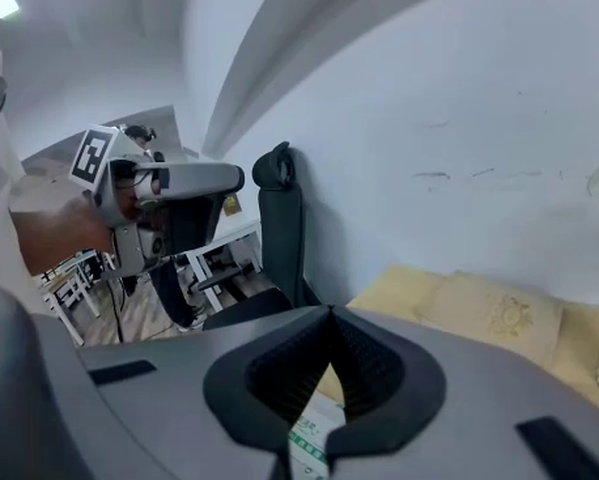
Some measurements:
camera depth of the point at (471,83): 0.187 m
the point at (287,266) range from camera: 0.781 m
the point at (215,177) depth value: 0.184 m
